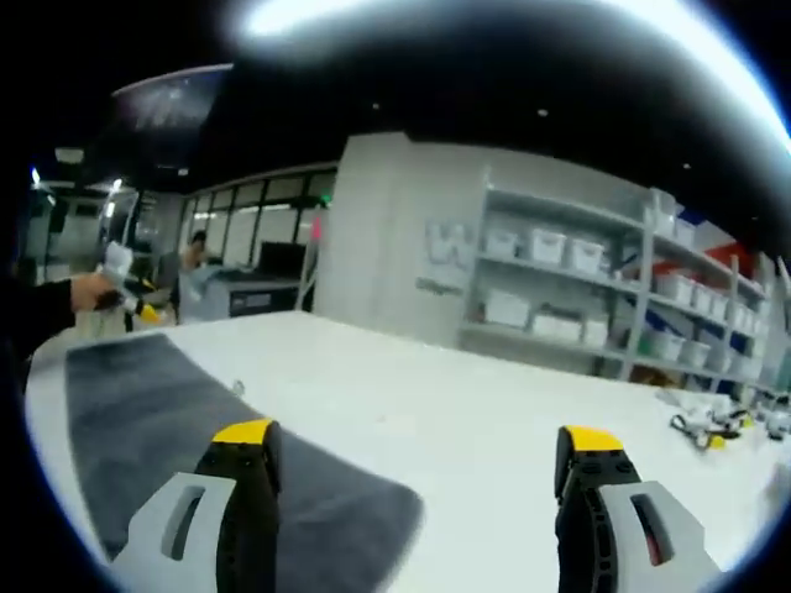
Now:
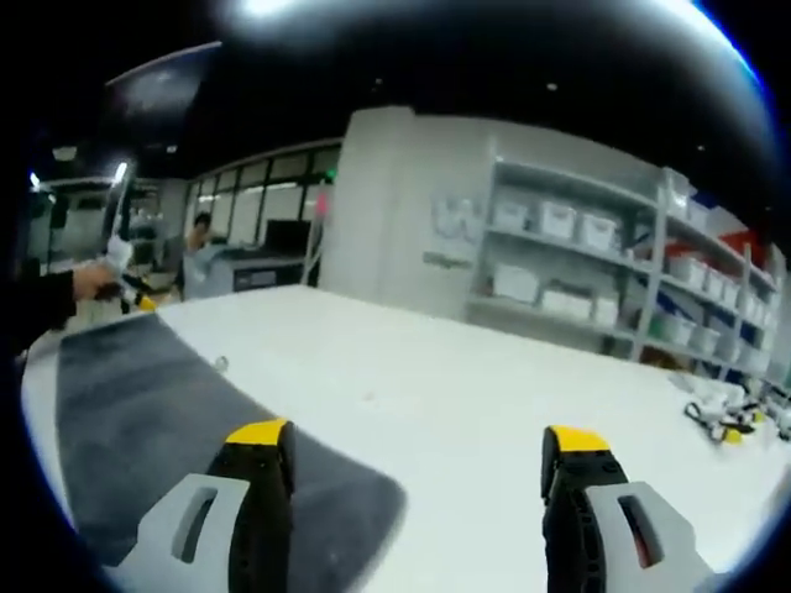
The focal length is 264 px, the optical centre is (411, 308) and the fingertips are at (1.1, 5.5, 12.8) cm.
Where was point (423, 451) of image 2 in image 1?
[432, 466]
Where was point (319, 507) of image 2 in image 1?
[345, 516]
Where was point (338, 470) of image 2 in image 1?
[356, 482]
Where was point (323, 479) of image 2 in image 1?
[343, 492]
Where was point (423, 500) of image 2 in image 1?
[436, 507]
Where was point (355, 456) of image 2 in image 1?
[370, 468]
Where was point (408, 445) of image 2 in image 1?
[419, 461]
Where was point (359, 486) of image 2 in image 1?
[377, 497]
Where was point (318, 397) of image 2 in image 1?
[331, 419]
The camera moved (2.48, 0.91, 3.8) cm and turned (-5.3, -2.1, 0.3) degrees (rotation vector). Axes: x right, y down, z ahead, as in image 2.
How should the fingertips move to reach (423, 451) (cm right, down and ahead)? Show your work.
Match in image 1: (432, 466)
Lens distortion: too large to triangulate
Depth ~ 27.4 cm
Right of the camera ~ 1.4 cm
Down from the camera ~ 16.6 cm
Offset = (right, down, depth) - fingertips = (1.4, 16.6, 27.4) - (1.1, 5.5, 12.8) = (0.3, 11.1, 14.6) cm
Between the fingers? no
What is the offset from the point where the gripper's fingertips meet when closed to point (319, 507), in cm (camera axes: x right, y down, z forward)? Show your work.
Match in image 1: (345, 516)
Lens distortion: too large to triangulate
Depth ~ 16.2 cm
Right of the camera ~ -7.6 cm
Down from the camera ~ 16.4 cm
Offset = (right, down, depth) - fingertips = (-7.6, 16.4, 16.2) - (1.1, 5.5, 12.8) = (-8.7, 10.9, 3.4) cm
Between the fingers? no
